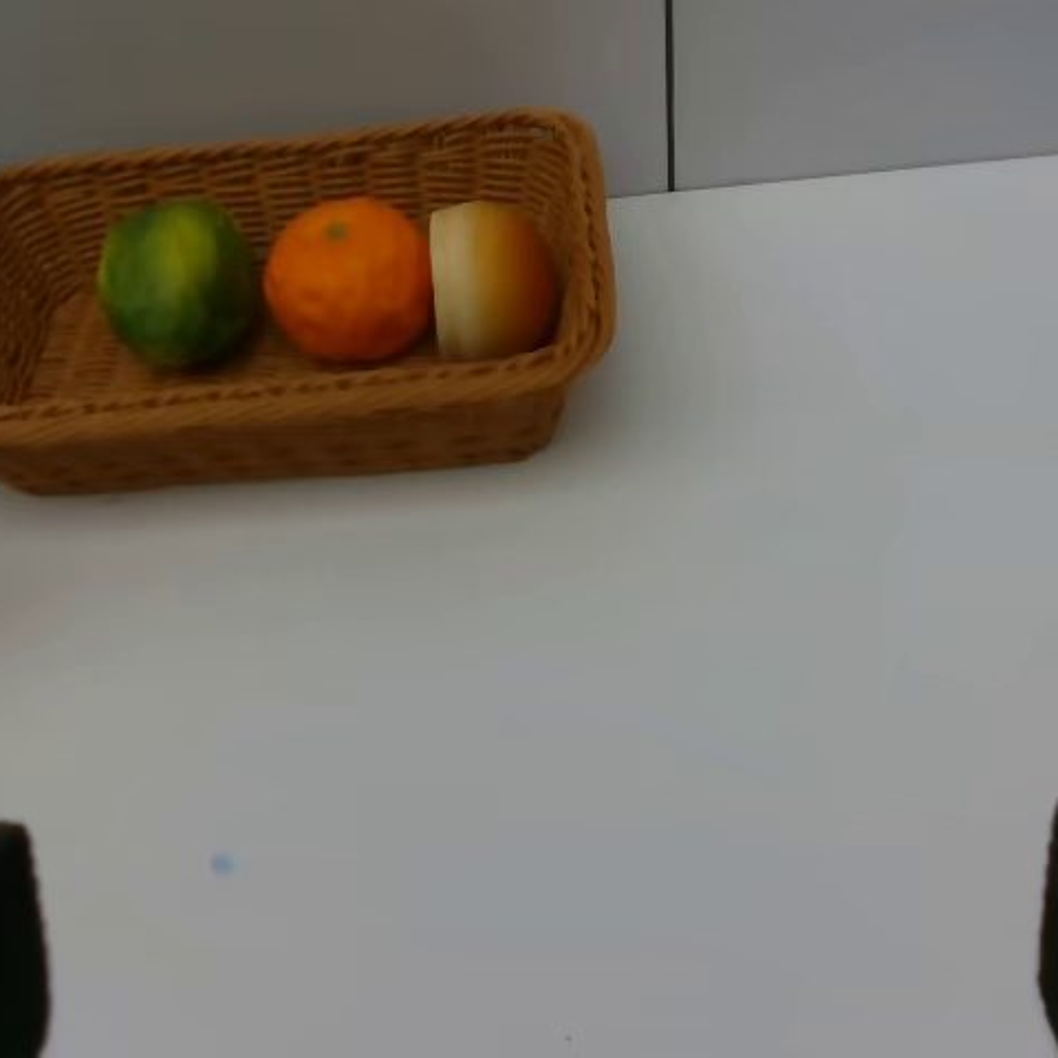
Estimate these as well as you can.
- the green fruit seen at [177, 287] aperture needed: 5.8 centimetres.
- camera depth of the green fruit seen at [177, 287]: 49.7 centimetres.
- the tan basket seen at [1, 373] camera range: 51.8 centimetres.
